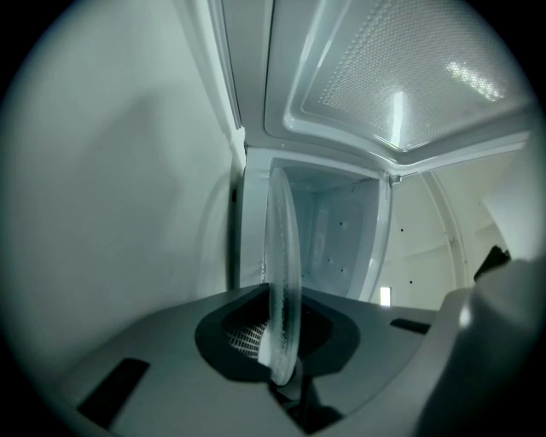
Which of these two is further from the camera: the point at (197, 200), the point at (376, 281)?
The point at (376, 281).
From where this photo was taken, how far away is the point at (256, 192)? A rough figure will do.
Approximately 6in.
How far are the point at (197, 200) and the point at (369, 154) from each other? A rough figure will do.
Approximately 7in.
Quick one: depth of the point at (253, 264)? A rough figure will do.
Approximately 6in.
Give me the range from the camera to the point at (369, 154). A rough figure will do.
Approximately 5in.
